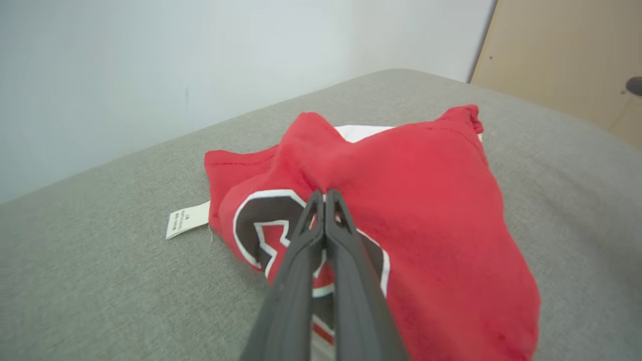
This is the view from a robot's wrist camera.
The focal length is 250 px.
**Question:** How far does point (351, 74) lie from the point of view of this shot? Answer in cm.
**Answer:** Close to 65.0 centimetres.

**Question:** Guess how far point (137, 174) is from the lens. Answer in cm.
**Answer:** Estimated at 23.9 centimetres.

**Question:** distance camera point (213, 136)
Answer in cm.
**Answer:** Looks like 29.5 centimetres.

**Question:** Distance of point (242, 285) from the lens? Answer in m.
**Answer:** Point (242, 285) sits about 0.144 metres away.

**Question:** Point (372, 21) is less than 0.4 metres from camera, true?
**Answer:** no

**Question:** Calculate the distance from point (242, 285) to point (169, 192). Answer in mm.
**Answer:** ~118 millimetres

